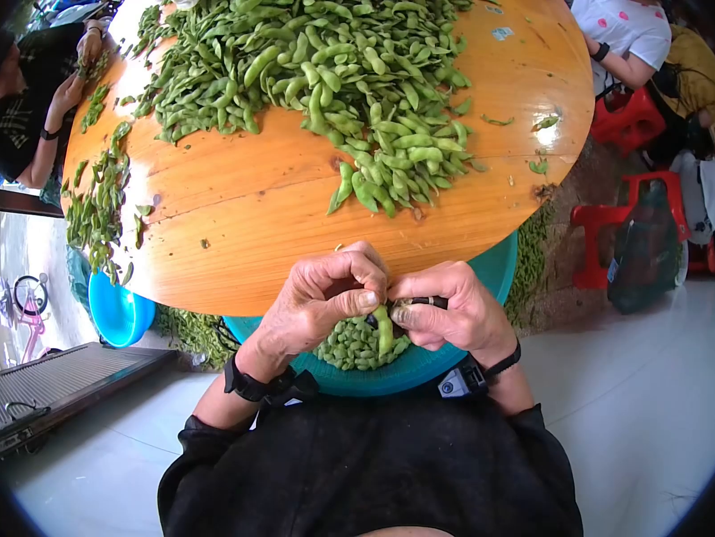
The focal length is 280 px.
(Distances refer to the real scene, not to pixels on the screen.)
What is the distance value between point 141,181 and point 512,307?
1.290 m

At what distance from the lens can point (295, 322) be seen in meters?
0.210

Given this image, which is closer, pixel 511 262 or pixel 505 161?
pixel 505 161

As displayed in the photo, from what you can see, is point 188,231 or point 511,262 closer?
point 188,231

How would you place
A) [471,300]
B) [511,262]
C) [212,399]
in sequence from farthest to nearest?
[511,262], [212,399], [471,300]

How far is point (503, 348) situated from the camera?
23.7cm

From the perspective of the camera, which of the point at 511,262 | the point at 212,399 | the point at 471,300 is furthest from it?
the point at 511,262

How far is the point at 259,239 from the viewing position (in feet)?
0.932

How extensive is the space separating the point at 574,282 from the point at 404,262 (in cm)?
131.0

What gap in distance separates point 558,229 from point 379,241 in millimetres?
1214

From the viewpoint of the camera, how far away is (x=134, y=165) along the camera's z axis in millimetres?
282

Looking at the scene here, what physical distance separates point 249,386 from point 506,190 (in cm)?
35.6

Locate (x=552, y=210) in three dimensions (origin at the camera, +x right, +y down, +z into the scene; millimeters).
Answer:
(918, -258, 1032)

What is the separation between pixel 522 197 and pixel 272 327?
0.992 feet

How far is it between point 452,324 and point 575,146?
12.68 inches

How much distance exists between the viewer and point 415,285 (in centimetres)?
21.7

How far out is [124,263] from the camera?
291 mm

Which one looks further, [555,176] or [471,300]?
[555,176]

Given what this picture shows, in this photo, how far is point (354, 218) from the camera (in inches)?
11.08

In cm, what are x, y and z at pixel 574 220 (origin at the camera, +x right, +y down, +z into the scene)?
(106.3, -21.7, 101.8)

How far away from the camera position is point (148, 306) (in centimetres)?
90.7

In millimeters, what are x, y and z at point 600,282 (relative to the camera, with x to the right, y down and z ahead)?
(1235, 96, 986)

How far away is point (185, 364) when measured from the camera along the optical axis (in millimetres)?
1063
